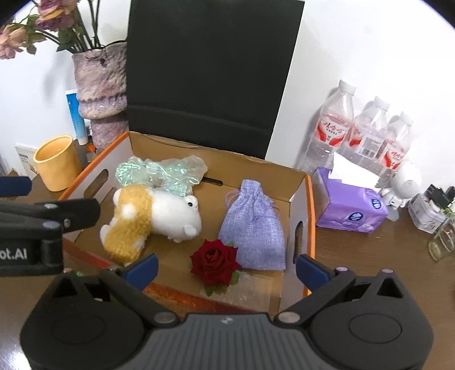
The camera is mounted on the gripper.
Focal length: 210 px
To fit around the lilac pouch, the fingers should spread 8.5 cm.
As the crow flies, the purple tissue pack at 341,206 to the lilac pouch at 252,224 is 14.9 cm.
